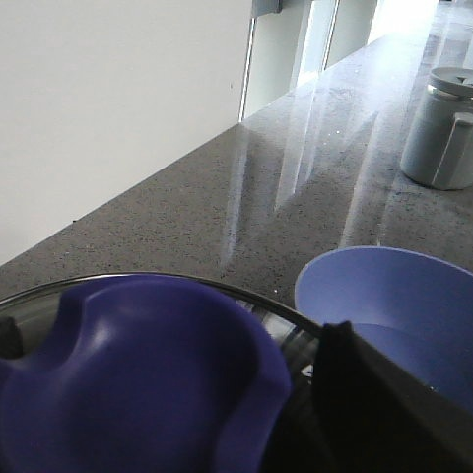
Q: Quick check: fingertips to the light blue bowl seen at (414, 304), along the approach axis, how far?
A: ~21.8 cm.
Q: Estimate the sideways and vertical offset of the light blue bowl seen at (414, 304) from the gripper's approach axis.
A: Right: 18.2 cm; down: 11.7 cm.
